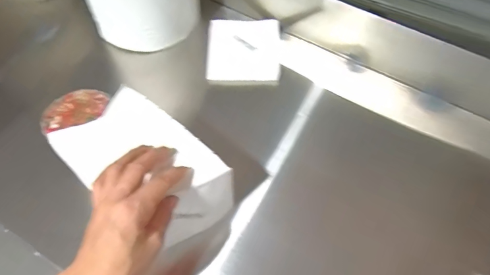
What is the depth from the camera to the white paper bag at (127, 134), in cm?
45.4
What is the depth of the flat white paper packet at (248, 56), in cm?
64.3
